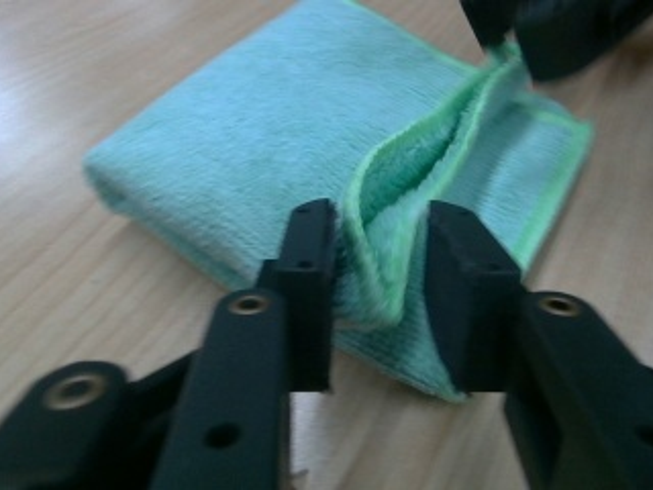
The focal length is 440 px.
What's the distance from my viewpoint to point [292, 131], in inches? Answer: approx. 5.0 inches
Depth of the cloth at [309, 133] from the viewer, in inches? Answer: approx. 5.0 inches
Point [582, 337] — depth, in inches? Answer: approx. 2.5 inches
